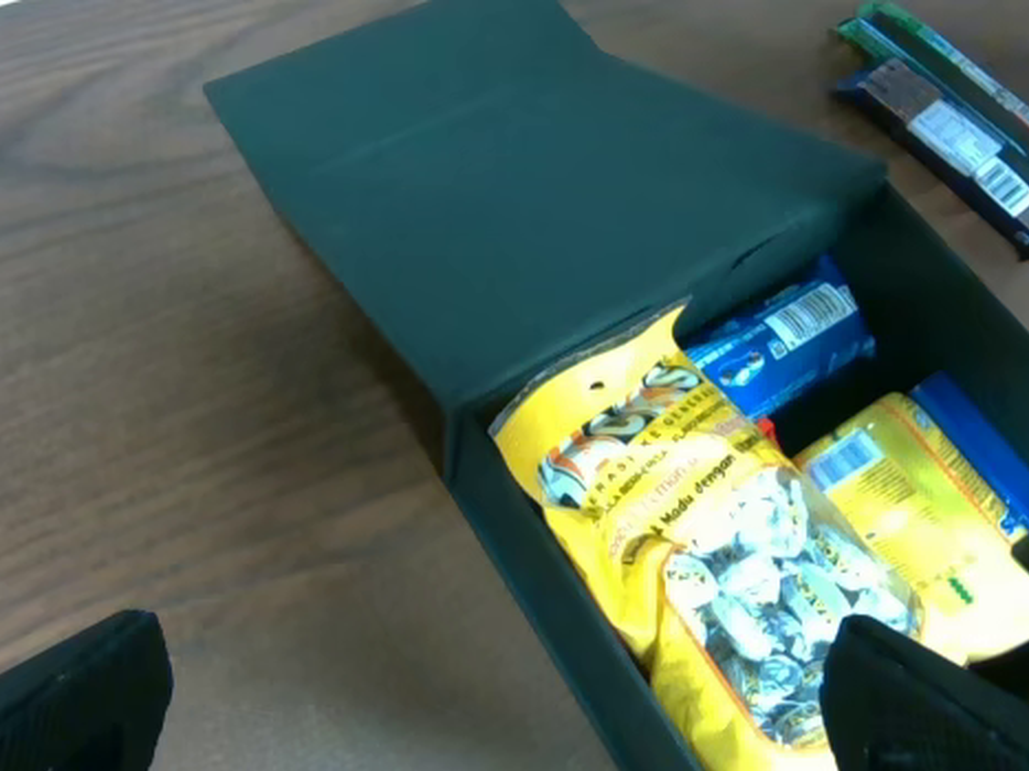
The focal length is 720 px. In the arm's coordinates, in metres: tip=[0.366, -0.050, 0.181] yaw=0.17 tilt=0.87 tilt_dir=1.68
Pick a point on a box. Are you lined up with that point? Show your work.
Box: at (521, 188)
Spot straight below the gripper: (444, 688)
Offset right in the image ≈ 0.023 m
Offset up in the image ≈ 0.194 m
Image right, in the arm's axes = (cos(yaw), sin(yaw)) = (cos(0.17), sin(0.17)) = (0.986, 0.169)
Image up, in the arm's axes = (-sin(yaw), cos(yaw)) = (-0.169, 0.986)
Move = offset right × image right + offset up × image up = 0.023 × (0.986, 0.169) + 0.194 × (-0.169, 0.986) = (-0.010, 0.195) m
Goal = tip + move = (0.366, -0.050) + (-0.010, 0.195) = (0.356, 0.145) m
Length of the move = √((-0.010)² + 0.195²) = 0.195 m
Lined up (within 0.02 m)? 0.195 ≥ 0.02, so no
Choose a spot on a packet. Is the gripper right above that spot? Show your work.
Packet: at (889, 465)
Spot straight below the gripper: (444, 688)
Offset right in the image ≈ 0.159 m
Offset up in the image ≈ 0.076 m
Image right, in the arm's axes = (cos(yaw), sin(yaw)) = (cos(0.17), sin(0.17)) = (0.986, 0.169)
Image up, in the arm's axes = (-sin(yaw), cos(yaw)) = (-0.169, 0.986)
Move = offset right × image right + offset up × image up = 0.159 × (0.986, 0.169) + 0.076 × (-0.169, 0.986) = (0.144, 0.102) m
Goal = tip + move = (0.366, -0.050) + (0.144, 0.102) = (0.510, 0.052) m
Length of the move = √(0.144² + 0.102²) = 0.176 m
Lined up (within 0.02 m)? 0.176 ≥ 0.02, so no
